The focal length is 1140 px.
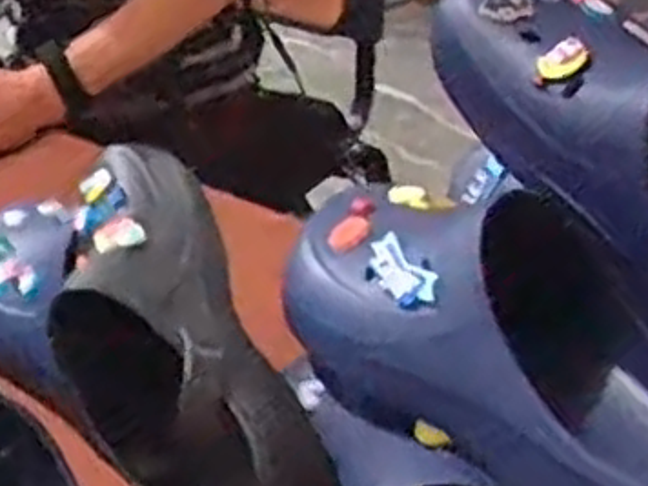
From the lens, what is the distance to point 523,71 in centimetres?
56.8

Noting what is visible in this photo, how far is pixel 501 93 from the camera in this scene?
581 millimetres

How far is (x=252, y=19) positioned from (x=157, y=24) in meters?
0.271

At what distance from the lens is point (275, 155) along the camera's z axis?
1.423 metres

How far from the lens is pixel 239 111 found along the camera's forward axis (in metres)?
1.392

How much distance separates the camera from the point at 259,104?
1401mm

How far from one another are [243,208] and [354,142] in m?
0.496

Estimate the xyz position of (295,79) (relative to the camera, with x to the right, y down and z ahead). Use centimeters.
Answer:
(-3.5, -20.3, 140.3)

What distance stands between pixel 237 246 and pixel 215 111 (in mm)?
432

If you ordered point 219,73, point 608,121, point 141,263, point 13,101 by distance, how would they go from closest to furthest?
point 608,121 < point 141,263 < point 13,101 < point 219,73

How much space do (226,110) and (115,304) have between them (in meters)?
0.821

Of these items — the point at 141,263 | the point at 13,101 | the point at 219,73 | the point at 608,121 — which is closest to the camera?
the point at 608,121

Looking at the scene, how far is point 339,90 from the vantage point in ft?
4.728

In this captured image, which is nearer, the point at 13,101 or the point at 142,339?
the point at 142,339

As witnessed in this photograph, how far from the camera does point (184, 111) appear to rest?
136.5 centimetres

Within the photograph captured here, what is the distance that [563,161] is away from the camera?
573 millimetres

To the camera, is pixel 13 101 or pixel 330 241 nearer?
pixel 330 241

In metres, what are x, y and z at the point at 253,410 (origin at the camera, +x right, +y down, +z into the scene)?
(-0.035, 0.082, 0.574)

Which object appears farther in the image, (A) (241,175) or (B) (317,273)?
(A) (241,175)

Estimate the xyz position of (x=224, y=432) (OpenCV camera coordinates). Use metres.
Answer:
(-0.048, 0.091, 0.558)

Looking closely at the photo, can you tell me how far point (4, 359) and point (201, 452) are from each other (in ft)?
0.805

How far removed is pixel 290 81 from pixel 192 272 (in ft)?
2.658
